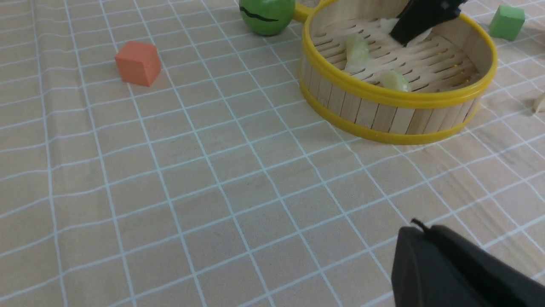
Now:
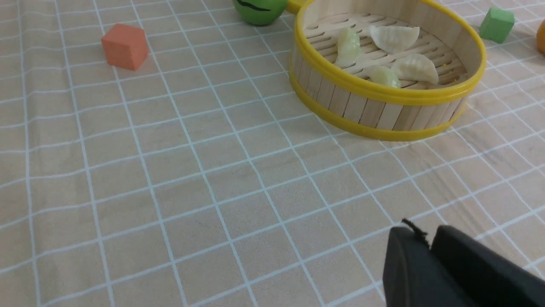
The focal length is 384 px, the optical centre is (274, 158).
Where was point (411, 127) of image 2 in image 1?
[424, 130]
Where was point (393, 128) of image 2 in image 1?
[406, 132]
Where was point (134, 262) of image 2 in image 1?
[157, 276]
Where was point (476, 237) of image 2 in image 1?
[496, 239]
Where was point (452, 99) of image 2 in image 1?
[465, 101]
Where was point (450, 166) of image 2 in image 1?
[467, 168]
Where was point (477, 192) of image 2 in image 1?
[495, 193]
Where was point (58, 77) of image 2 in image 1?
[75, 97]
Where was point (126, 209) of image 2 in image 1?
[146, 224]
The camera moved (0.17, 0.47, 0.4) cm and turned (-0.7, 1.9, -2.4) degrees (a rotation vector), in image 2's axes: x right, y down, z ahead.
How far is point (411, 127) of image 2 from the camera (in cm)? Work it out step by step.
Same point in image 1: (424, 130)
Lens distortion: small
Without the rotation = (424, 130) rotated by (0.7, -1.9, 2.4) degrees = (411, 132)
Shift in y = 132 - 127 = 5 px, too small to triangulate
Depth ~ 40.6 cm
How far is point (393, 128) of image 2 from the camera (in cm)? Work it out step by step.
Same point in image 1: (406, 132)
Lens distortion: small
Without the rotation = (406, 132) rotated by (0.7, -1.9, 2.4) degrees = (393, 133)
Shift in y = 133 - 128 = 5 px, too small to triangulate
Depth ~ 40.6 cm
